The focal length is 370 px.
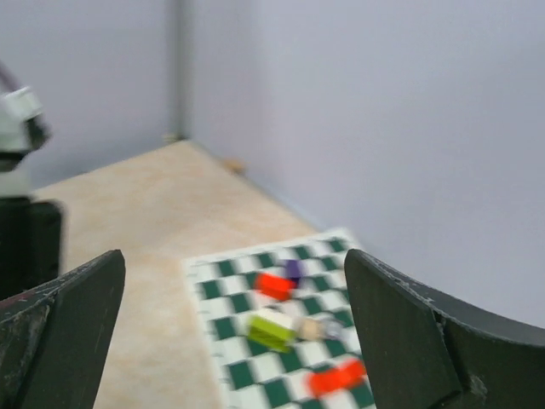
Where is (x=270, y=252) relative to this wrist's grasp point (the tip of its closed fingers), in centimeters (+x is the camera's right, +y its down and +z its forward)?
(1.0, 6.7, 53.2)

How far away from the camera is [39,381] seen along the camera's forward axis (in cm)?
8.1

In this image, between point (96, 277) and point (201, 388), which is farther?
point (201, 388)

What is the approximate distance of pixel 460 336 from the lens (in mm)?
75

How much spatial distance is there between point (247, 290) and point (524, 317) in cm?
41.3

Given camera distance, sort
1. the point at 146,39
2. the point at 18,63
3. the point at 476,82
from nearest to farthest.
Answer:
the point at 476,82
the point at 18,63
the point at 146,39

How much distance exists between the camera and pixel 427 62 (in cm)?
52.4

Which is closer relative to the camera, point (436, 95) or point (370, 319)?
point (370, 319)

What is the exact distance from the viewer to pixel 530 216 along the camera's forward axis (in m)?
0.509

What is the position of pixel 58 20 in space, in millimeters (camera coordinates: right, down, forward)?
(-398, -341, 651)

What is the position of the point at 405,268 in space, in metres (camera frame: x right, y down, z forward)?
(0.237, 0.115, 0.677)

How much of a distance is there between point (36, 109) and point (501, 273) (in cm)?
61.5

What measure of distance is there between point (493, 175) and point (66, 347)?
1.838 feet

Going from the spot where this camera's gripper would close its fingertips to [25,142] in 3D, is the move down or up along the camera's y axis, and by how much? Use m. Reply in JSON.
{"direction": "up", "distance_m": 0.058}

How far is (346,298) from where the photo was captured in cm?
62.2

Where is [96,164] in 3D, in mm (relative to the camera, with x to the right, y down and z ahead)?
(-430, -99, 868)

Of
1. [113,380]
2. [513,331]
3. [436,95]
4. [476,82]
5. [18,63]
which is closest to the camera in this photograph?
[513,331]

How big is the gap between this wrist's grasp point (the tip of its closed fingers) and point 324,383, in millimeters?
407

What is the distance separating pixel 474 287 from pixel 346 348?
0.230m

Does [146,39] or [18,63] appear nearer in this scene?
[18,63]

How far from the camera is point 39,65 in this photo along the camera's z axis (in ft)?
2.185

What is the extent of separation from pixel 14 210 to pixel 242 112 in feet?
2.077

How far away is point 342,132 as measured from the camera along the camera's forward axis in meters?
0.659

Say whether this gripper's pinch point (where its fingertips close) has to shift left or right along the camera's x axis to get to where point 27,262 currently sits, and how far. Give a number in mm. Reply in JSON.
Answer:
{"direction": "left", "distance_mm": 147}

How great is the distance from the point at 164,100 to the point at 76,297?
0.899 metres

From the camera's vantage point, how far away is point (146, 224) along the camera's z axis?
27.04 inches

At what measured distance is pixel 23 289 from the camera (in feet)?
0.790
